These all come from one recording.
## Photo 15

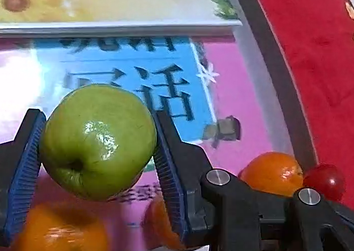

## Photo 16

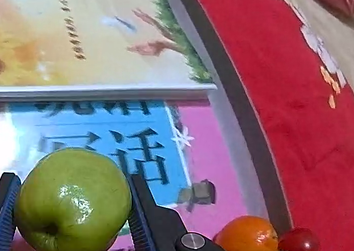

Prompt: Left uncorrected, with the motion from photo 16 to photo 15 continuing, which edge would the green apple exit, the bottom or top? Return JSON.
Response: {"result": "top"}

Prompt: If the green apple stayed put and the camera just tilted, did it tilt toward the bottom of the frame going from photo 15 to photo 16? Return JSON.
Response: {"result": "no"}

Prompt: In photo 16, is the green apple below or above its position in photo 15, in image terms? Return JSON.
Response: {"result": "below"}

